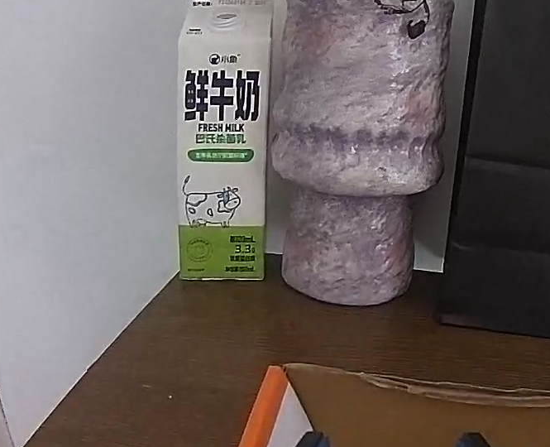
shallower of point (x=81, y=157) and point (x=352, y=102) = Point (x=352, y=102)
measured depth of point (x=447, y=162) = 47.4 cm
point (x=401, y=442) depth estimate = 26.7 cm
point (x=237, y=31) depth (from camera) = 45.5 cm
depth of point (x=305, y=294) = 49.4 cm
